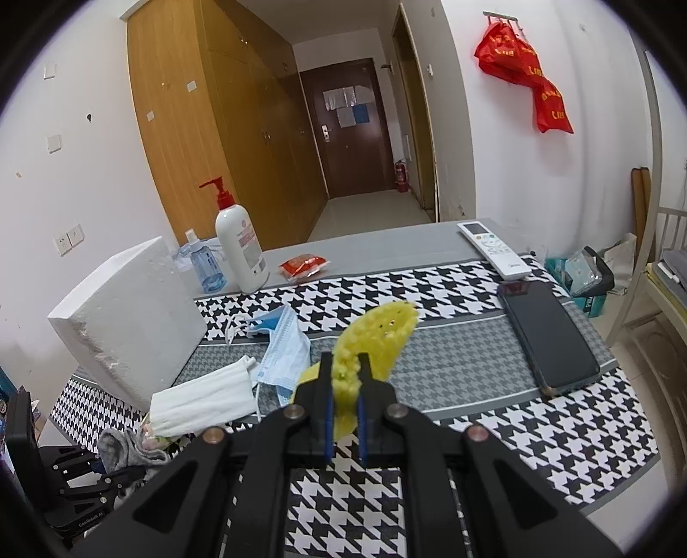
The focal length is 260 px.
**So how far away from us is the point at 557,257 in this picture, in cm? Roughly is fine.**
approximately 124 centimetres

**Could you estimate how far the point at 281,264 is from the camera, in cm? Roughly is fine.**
approximately 46 centimetres

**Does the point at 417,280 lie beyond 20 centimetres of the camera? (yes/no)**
yes

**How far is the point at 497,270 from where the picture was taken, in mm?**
approximately 322 millimetres

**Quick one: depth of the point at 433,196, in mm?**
approximately 2571 millimetres

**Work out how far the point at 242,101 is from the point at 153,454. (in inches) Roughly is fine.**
approximately 78 inches

